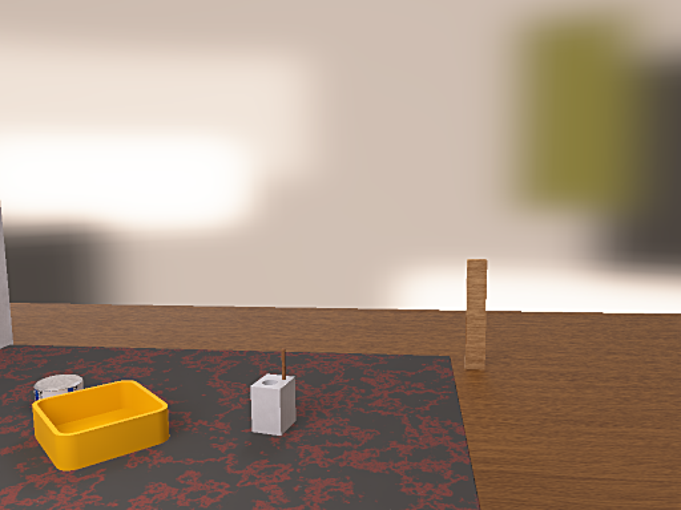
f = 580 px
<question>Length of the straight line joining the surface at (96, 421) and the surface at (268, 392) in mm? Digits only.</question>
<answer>317</answer>
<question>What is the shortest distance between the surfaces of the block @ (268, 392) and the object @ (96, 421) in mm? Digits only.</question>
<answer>134</answer>
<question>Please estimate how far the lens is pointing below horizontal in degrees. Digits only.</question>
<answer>8</answer>
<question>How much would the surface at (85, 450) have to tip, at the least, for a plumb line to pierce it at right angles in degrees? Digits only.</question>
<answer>90</answer>
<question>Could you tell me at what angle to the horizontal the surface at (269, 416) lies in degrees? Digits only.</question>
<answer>90</answer>
